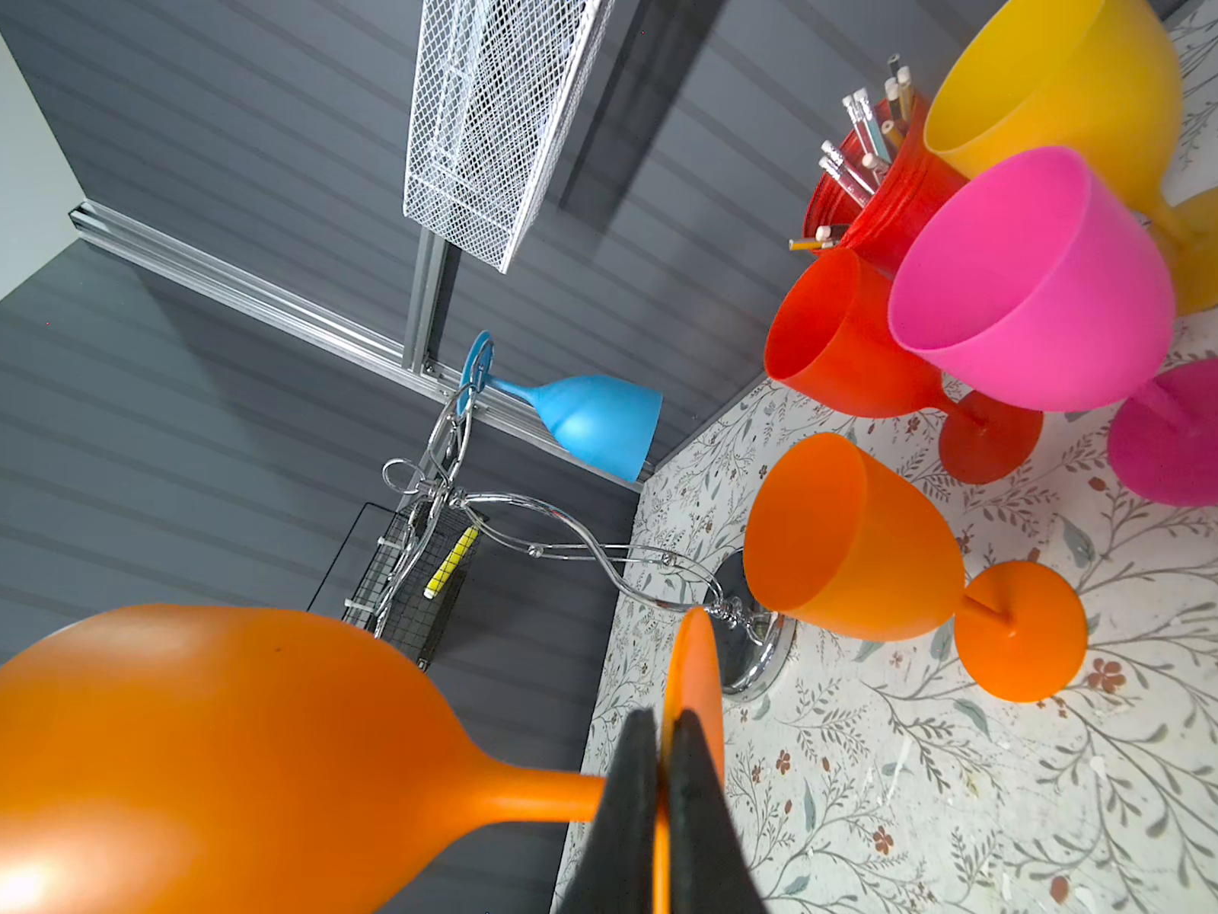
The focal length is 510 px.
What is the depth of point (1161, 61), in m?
0.210
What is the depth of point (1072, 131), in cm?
21.7
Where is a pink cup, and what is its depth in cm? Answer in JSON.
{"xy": [1049, 321], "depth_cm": 17.9}
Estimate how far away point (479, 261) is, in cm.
70.3
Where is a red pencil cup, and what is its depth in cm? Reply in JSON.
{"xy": [922, 182], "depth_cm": 31.9}
